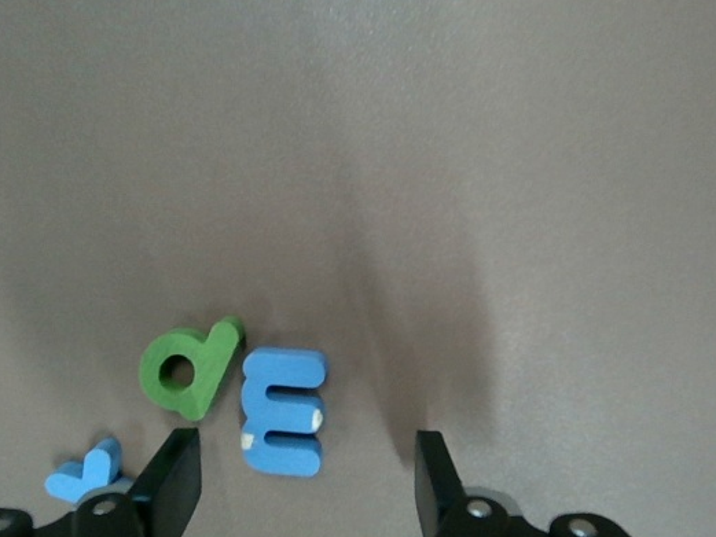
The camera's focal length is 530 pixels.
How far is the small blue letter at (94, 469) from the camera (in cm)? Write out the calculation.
True span ≈ 2.4 cm
Endpoints: (53, 495), (120, 454)
Span in pixels = √((120 - 53)² + (495 - 454)²) = 79 px
Distance from the camera = focal length × true span / span in pixels = 530 × 2.4 / 79 = 16.1 cm
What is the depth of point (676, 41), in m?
0.145
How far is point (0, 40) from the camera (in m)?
0.158
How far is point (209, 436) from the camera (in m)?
0.168
